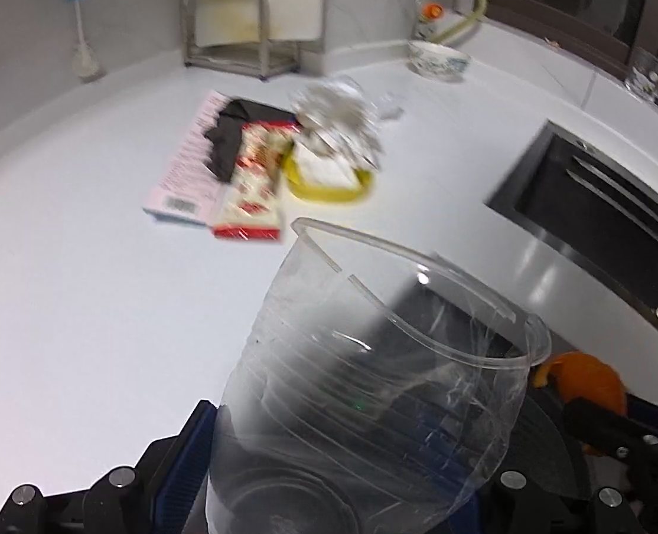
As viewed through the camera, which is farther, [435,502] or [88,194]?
[88,194]

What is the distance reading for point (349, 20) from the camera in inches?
20.22

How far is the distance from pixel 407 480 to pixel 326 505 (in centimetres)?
2.3

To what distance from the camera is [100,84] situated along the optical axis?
46.5cm

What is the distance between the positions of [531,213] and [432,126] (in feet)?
0.57

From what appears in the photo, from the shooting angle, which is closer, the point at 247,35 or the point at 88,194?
the point at 88,194

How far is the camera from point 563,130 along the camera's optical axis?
21.46 inches

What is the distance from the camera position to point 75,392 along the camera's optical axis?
0.16 metres

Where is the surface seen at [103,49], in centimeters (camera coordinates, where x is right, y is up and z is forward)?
(-36.2, 37.8, 43.4)

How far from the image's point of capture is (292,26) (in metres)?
0.43

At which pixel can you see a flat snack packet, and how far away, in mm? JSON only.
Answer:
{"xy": [253, 184], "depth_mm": 246}

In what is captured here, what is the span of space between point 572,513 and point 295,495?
7.3cm

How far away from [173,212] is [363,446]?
232 millimetres

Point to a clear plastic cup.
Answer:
(377,391)

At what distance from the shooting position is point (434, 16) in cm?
56.8

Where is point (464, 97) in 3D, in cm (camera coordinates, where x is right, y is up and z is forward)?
(23.2, 30.0, 54.8)

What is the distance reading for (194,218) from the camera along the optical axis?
0.846 ft

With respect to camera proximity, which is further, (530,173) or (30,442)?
(530,173)

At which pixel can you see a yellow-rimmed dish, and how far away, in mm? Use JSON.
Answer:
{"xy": [330, 179], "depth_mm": 269}

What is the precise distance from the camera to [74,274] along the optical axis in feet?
0.71
